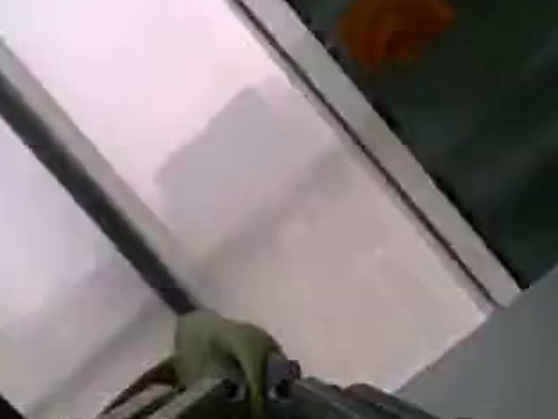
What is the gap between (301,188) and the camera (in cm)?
173.0

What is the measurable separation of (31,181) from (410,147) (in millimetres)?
1203

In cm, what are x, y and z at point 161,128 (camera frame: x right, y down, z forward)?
(-34.6, -23.8, 171.1)

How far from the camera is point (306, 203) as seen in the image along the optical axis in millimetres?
1738

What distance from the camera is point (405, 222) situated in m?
1.74

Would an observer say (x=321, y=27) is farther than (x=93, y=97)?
No

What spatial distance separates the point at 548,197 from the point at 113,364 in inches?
52.49

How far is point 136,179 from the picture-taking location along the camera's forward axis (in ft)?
5.71

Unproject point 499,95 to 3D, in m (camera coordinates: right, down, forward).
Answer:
(0.530, -0.274, 1.499)

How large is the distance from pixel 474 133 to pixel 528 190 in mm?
205

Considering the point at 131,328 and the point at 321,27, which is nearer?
the point at 321,27

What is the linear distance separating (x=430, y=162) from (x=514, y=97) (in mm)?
239

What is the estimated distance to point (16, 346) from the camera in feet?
5.96

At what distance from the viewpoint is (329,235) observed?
69.03 inches

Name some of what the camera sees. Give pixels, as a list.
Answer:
- green fabric (224, 350)

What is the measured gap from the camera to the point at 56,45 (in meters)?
1.67

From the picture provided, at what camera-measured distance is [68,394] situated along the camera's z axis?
1846 mm

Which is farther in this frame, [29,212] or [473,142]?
[29,212]
